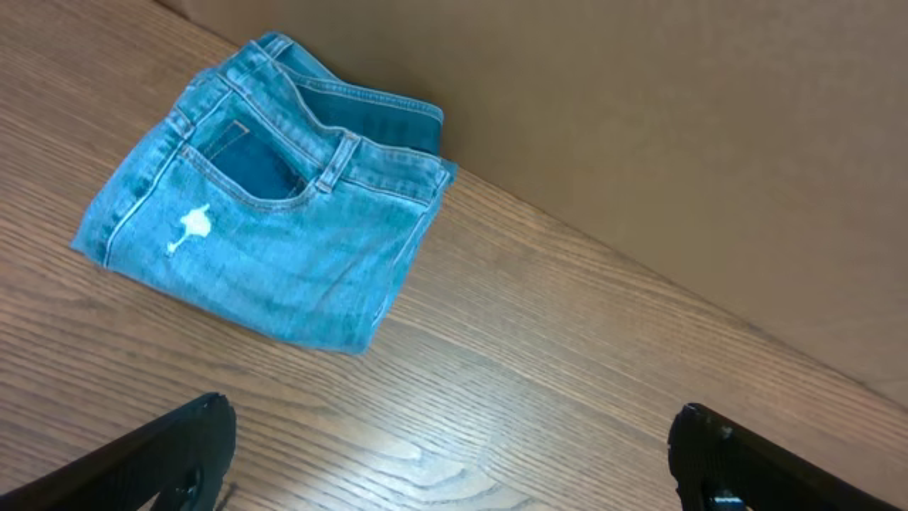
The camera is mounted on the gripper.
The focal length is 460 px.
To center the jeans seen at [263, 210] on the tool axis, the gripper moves 14.2 centimeters left and 4.7 centimeters down.
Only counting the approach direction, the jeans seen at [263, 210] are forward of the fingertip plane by 25.0 centimeters.
